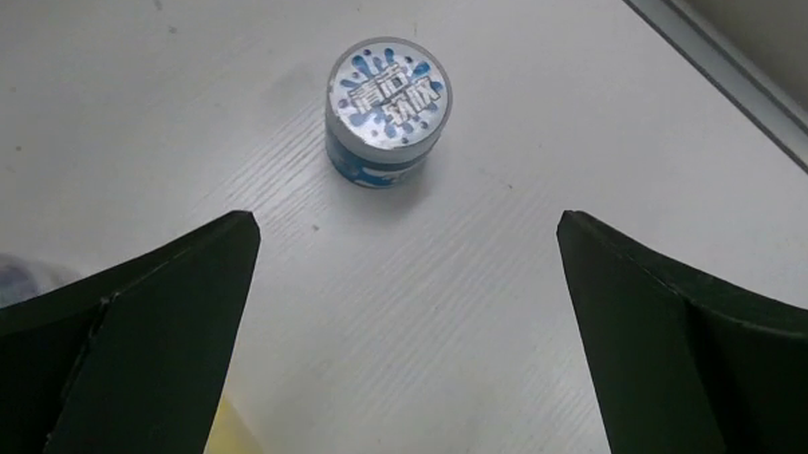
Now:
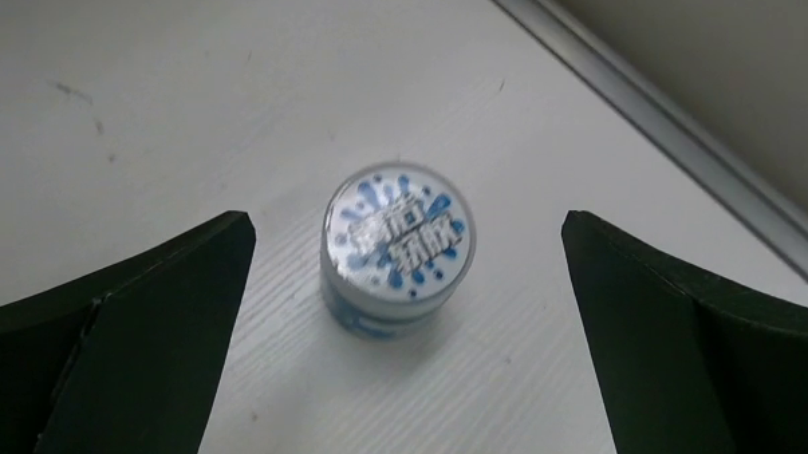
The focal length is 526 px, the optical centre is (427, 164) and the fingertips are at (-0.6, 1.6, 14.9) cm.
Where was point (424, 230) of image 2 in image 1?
[409, 91]
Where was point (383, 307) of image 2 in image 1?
[382, 154]
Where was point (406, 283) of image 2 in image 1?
[399, 133]
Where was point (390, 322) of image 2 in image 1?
[388, 167]
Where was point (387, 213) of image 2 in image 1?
[378, 79]
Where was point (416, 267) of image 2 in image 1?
[405, 120]
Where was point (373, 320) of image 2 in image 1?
[374, 168]
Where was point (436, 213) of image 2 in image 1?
[418, 77]
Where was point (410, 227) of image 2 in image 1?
[398, 89]
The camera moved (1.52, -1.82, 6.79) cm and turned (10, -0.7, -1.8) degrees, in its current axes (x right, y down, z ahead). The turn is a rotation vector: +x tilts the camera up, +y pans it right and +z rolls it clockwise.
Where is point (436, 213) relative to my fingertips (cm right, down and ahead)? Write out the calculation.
Match in image 1: (418, 77)
Lens distortion: small
Without the rotation = (418, 77) rotated by (-10, 0.7, 1.8) degrees = (426, 169)
Disparity in y = 169 - 213 = -44 px
Pixels from centre = 169 - 164 = 5 px
Depth = (focal length * move down - pixels from centre * move ahead) / disparity = (526 * (-1.82) - 5 * 6.79) / (-44) = (-957.32 - 33.95) / (-44) = -991.27 / (-44) = 22.5 cm
Right of the camera = (x - centre x) * depth / focal length = (436 - 427) * 22.5 / 526 = 0.4 cm
Down from the camera = (y - centre y) * depth / focal length = (213 - 164) * 22.5 / 526 = 2.1 cm
From the fingertips = (right, down, depth) - fingertips = (0.4, 2.1, 22.5) - (-0.6, 1.6, 14.9) = (1.0, 0.5, 7.6) cm
Is that point where the fingertips would close? no
